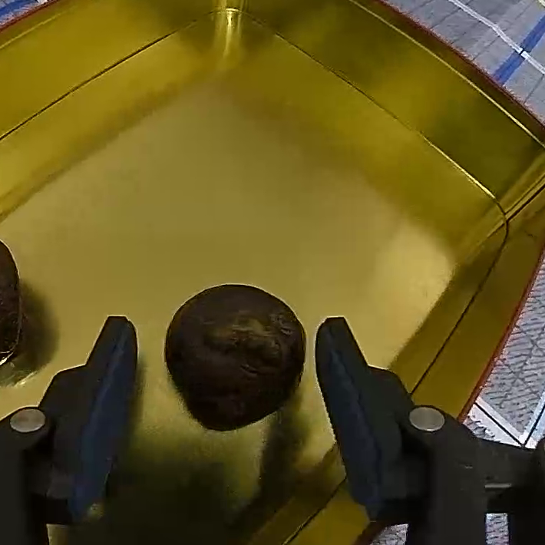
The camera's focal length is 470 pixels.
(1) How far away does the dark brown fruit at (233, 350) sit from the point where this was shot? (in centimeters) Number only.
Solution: 11.6
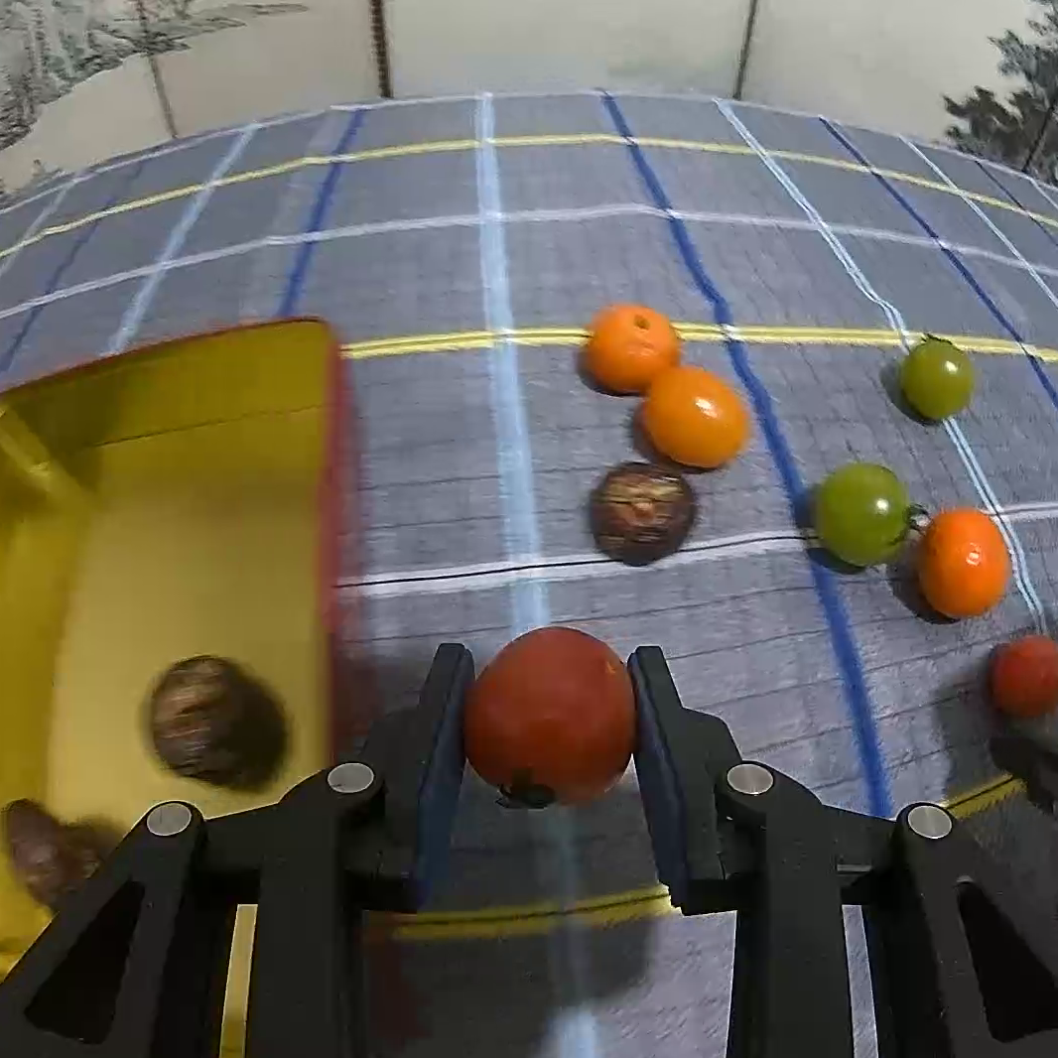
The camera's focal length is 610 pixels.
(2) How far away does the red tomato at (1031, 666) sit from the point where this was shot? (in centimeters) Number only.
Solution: 15.8
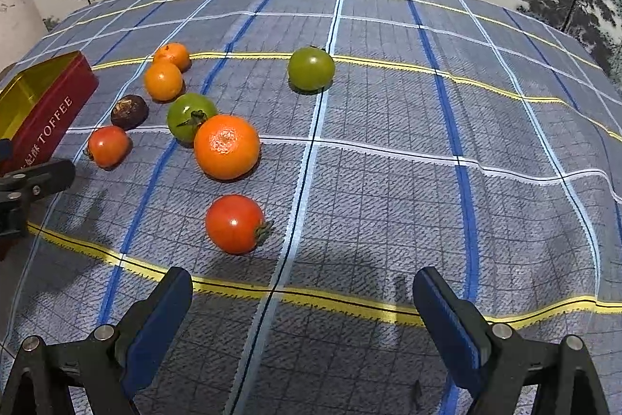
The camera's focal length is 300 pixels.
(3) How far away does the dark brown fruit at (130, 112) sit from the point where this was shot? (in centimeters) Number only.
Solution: 21.3
